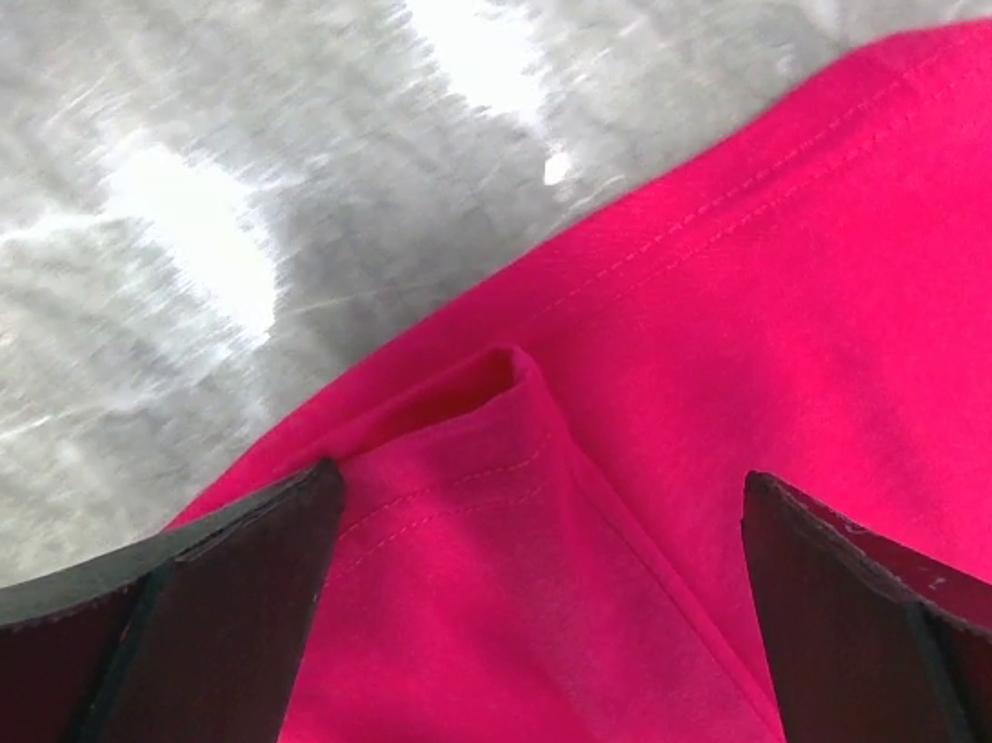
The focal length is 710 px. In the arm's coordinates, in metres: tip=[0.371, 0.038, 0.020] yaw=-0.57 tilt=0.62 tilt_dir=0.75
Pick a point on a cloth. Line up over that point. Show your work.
Cloth: pixel (880, 300)
Spot straight below the gripper: (534, 481)
Error right in the image: about 0.077 m
Error up in the image: about 0.037 m
Image right, in the arm's axes = (cos(yaw), sin(yaw)) = (cos(-0.57), sin(-0.57)) = (0.842, -0.540)
Image up, in the arm's axes = (-sin(yaw), cos(yaw)) = (0.540, 0.842)
Move = error right * image right + error up * image up = 0.077 * (0.842, -0.540) + 0.037 * (0.540, 0.842) = (0.085, -0.010) m
Goal = tip + move = (0.371, 0.038) + (0.085, -0.010) = (0.456, 0.028) m
Length of the move = sqrt(0.085^2 + (-0.010)^2) = 0.086 m
Lined up already (within 0.02 m)? 0.086 >= 0.02, so no
